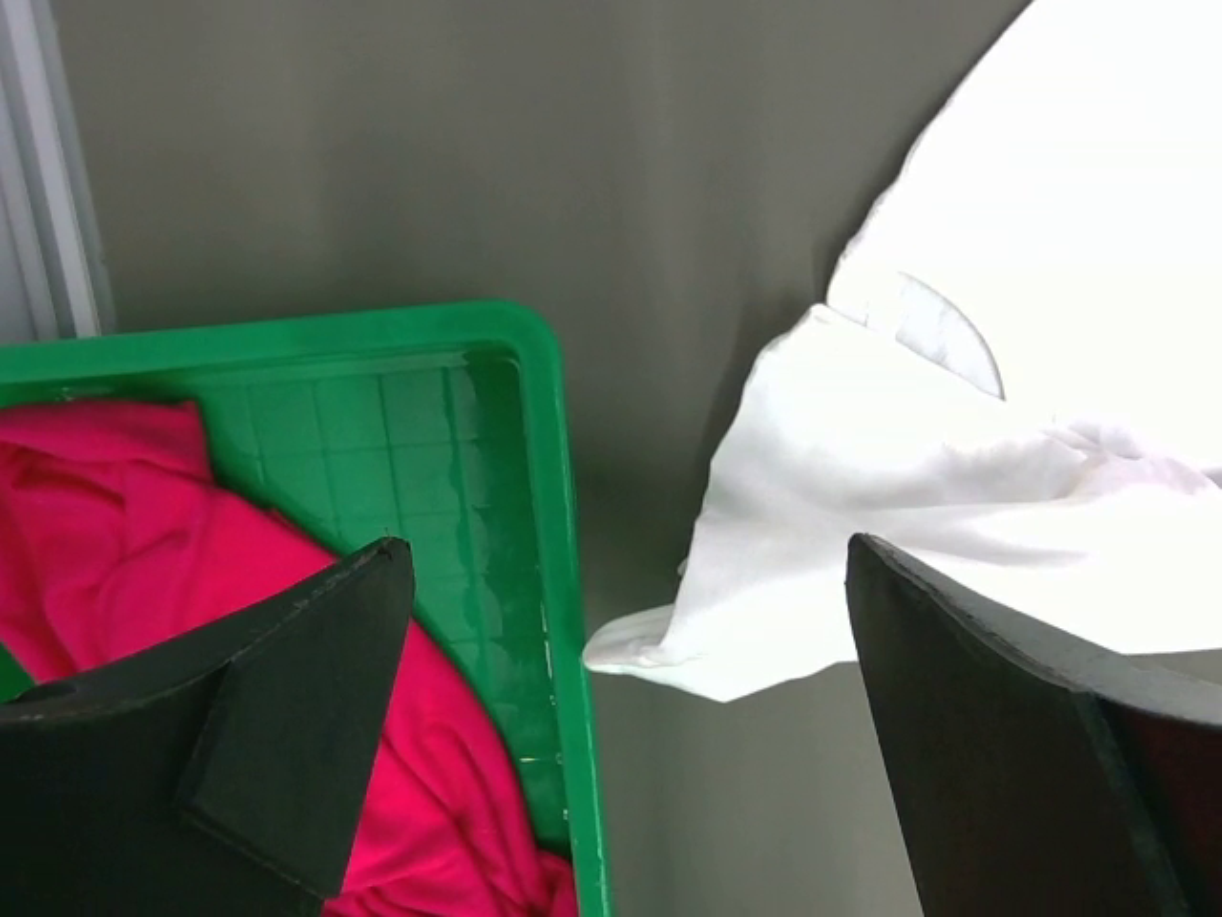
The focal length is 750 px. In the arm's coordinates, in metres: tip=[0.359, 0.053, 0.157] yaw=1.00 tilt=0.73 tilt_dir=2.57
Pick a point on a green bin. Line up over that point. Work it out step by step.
Green bin: at (539, 354)
Spot straight below the gripper: (631, 458)
Gap right in the image ~ -0.025 m
Gap up in the image ~ 0.040 m
Image right, in the arm's axes = (cos(yaw), sin(yaw)) = (cos(1.00), sin(1.00)) = (0.540, 0.841)
Image up, in the arm's axes = (-sin(yaw), cos(yaw)) = (-0.841, 0.540)
Move = gap right * image right + gap up * image up = -0.025 * (0.540, 0.841) + 0.040 * (-0.841, 0.540) = (-0.047, 0.001) m
New position = tip + move = (0.359, 0.053) + (-0.047, 0.001) = (0.312, 0.054) m
Distance to move = sqrt((-0.047)**2 + 0.001**2) = 0.047 m
Already lined up (within 0.02 m)? 0.047 >= 0.02, so no
